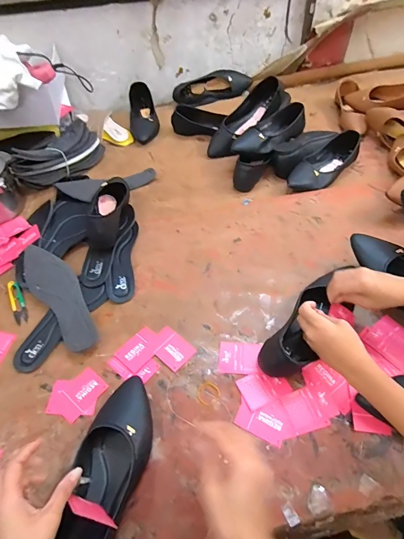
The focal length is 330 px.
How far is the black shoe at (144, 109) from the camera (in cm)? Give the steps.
Edges: (142, 82), (145, 144)
Real span across the line of sight ≈ 19.1 cm
Span in pixels = √((145 - 142)² + (144 - 82)²) = 62 px
Distance from the camera = focal length × real span / span in pixels = 330 × 19.1 / 62 = 101.7 cm
